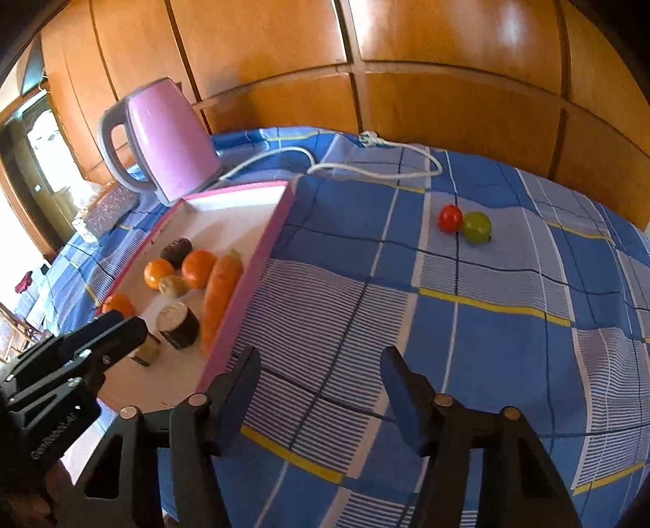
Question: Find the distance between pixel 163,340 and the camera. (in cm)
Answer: Approximately 20.1 cm.

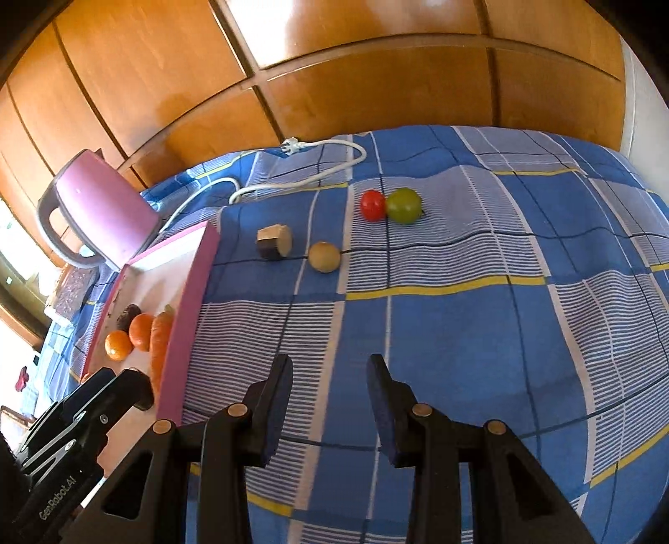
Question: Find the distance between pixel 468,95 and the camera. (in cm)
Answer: Approximately 28.1 cm.

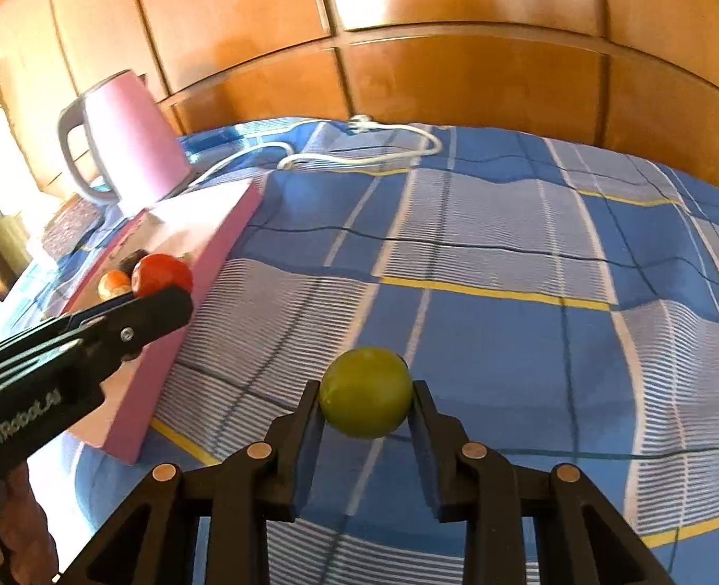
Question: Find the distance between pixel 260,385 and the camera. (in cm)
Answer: Approximately 17.8 cm.

